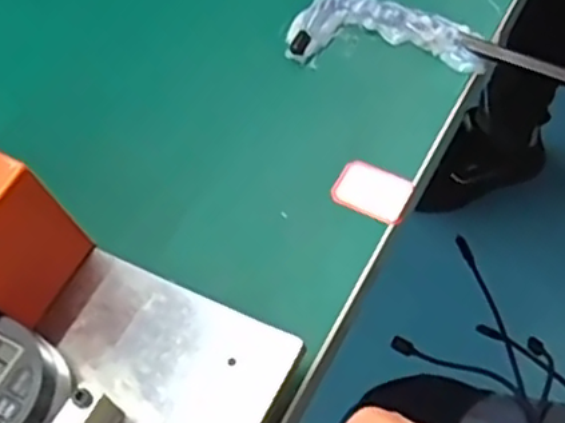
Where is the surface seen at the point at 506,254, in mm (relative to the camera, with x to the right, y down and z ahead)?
(348, 66, 1224)

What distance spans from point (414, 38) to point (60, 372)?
0.771ft

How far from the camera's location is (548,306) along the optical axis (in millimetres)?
1223

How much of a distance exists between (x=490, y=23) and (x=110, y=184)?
0.22 metres

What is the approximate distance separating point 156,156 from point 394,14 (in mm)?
144

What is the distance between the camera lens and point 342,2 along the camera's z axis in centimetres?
43.3

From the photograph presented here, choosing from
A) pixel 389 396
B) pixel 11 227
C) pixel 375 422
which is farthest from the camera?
pixel 389 396

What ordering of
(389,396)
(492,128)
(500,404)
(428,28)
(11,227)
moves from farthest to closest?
1. (492,128)
2. (389,396)
3. (500,404)
4. (428,28)
5. (11,227)

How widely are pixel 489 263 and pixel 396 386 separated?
691 millimetres

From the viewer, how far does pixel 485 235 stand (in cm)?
122.1

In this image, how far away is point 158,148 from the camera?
0.44 meters

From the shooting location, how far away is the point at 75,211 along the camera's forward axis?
435 mm

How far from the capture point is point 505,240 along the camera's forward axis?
1.23 metres

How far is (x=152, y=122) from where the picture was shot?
17.46 inches

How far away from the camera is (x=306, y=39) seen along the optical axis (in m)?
0.43

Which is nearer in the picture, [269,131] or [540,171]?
[269,131]

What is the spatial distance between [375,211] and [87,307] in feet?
0.43

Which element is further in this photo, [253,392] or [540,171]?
[540,171]

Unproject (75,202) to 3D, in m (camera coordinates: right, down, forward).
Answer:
(-0.104, -0.005, 0.438)

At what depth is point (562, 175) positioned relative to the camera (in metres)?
1.21

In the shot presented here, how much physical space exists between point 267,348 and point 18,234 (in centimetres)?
10.3

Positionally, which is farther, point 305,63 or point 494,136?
point 494,136

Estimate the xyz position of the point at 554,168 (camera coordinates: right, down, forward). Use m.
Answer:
(0.420, -0.067, 1.210)
